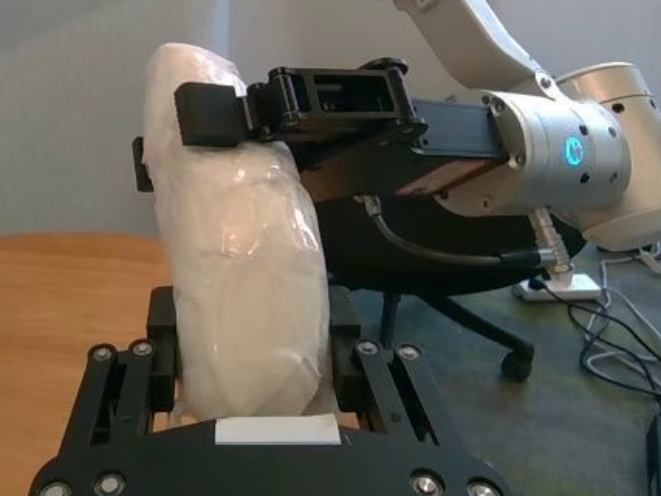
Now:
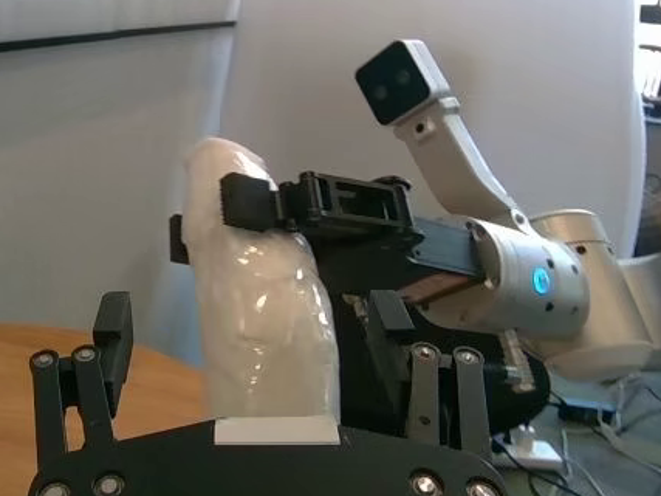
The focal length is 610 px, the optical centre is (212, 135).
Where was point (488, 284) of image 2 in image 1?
[512, 164]
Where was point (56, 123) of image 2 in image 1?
[51, 20]
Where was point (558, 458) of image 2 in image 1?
[597, 287]
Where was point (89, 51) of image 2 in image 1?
out of view
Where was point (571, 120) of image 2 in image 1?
out of view
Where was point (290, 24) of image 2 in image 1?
out of view
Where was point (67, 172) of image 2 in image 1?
[72, 71]
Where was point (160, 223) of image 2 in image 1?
hidden
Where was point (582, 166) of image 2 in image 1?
out of view
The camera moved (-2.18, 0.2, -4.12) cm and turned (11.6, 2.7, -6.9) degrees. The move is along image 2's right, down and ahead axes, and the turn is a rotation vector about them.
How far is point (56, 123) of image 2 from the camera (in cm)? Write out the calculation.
Same point in image 1: (51, 20)
Lens distortion: small
Corrected for the turn = (51, 20) rotated by (-11.6, -2.7, 6.9) degrees = (31, 124)
Parallax in x = 31 - 56 = -25 px
Pixels from centre = 31 - 212 = -181 px
Depth = (focal length × move right - pixels from centre × move ahead) / parallax = (610 × (-2.18) - (-181) × (-4.12)) / (-25) = (-1329.8 - 745.72) / (-25) = -2075.52 / (-25) = 83.0 cm
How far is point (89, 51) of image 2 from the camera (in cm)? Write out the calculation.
Same point in image 1: out of view, so can't triangulate
Estimated depth ≈ 86.5 cm
